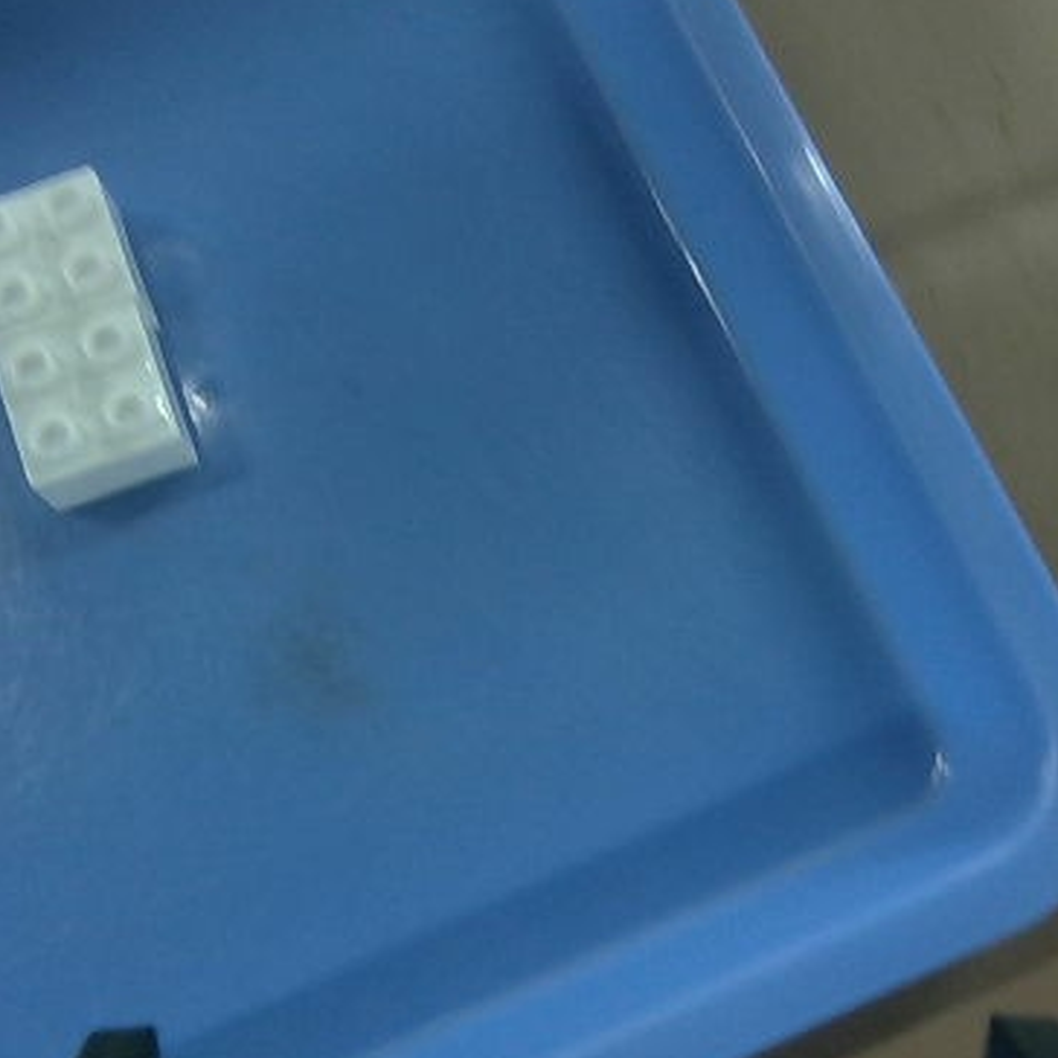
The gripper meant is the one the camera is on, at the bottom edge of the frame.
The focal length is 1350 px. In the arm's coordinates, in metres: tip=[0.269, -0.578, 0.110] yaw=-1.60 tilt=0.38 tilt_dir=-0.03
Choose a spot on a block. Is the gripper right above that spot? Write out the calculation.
Block: pixel (74, 335)
Going straight down, the gripper lands at: (532, 1010)
Gap right in the picture: about -0.091 m
Gap up in the picture: about 0.134 m
Picture right, in the arm's axes = (cos(yaw), sin(yaw)) = (cos(-1.60), sin(-1.60)) = (-0.029, -1.000)
Picture up, in the arm's axes = (-sin(yaw), cos(yaw)) = (1.000, -0.029)
Move = gap right * picture right + gap up * picture up = -0.091 * (-0.029, -1.000) + 0.134 * (1.000, -0.029) = (0.137, 0.087) m
Goal = tip + move = (0.269, -0.578) + (0.137, 0.087) = (0.406, -0.491) m
Distance to move = sqrt(0.137^2 + 0.087^2) = 0.162 m
Lined up (within 0.02 m)? 0.162 >= 0.02, so no
